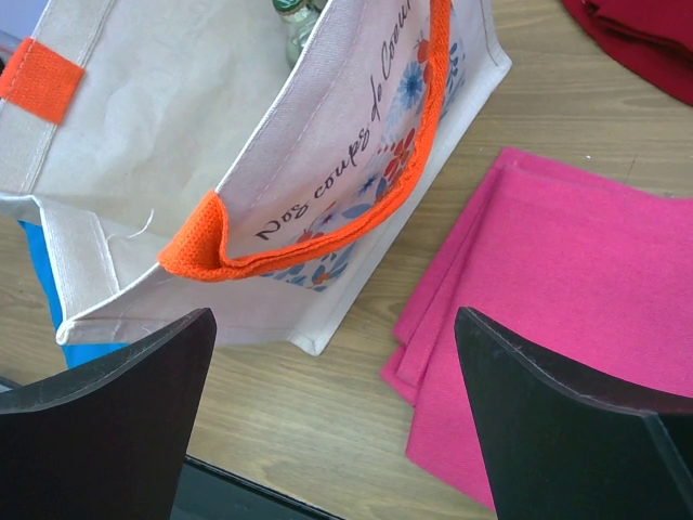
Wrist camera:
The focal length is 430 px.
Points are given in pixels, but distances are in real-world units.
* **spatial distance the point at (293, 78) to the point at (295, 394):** 0.312 metres.
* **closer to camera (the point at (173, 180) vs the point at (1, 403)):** The point at (1, 403).
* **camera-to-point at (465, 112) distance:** 0.402 metres.
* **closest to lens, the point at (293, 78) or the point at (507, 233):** The point at (293, 78).
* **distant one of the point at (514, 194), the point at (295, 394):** The point at (295, 394).
